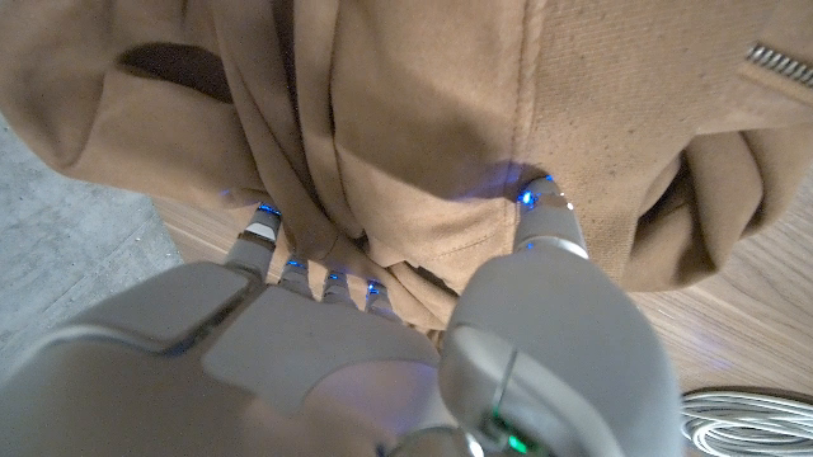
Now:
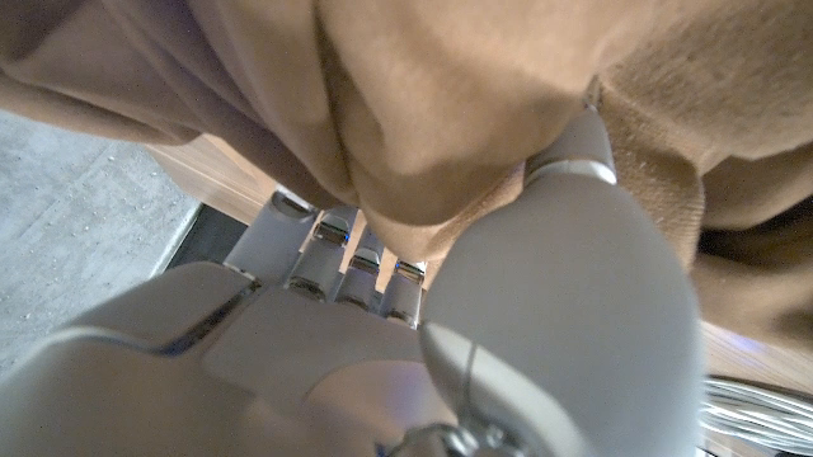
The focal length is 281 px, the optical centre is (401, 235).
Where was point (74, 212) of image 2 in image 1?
[90, 294]
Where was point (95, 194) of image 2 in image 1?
[112, 276]
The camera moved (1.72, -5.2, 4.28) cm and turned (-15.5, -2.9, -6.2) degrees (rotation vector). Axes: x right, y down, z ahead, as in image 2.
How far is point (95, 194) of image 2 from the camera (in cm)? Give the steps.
Same point in image 1: (112, 276)
Lens distortion: small
Without the rotation = (112, 276) rotated by (15.5, 2.9, 6.2) degrees = (138, 170)
Parallax in x = 138 - 95 = 43 px
Pixels from centre = 138 - 401 = -263 px
Depth = (focal length * move right - pixels from centre * move ahead) / parallax = (281 * 1.72 - (-263) * 4.28) / 43 = (483.32 - (-1125.64)) / 43 = 1608.96 / 43 = 37.4 cm
